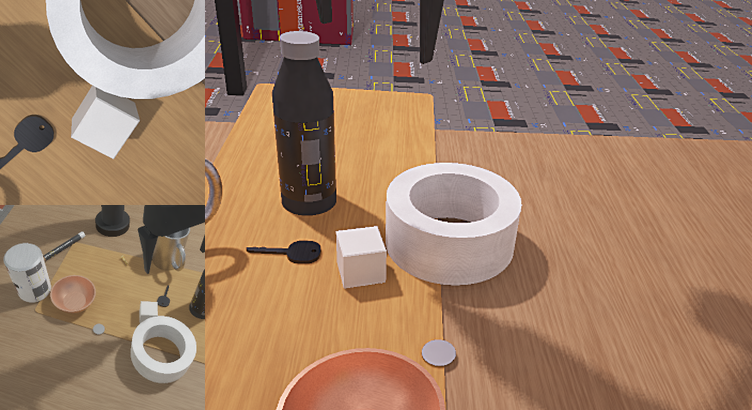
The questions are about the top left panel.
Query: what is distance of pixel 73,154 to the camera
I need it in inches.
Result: 13.7
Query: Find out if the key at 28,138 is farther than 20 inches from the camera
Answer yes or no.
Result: no
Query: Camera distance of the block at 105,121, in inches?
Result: 11.9
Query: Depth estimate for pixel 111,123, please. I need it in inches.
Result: 12.0
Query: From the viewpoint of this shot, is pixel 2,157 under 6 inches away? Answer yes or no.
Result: no
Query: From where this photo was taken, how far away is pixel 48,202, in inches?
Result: 14.3
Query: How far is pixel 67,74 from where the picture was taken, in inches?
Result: 12.8
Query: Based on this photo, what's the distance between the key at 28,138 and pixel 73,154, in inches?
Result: 1.4
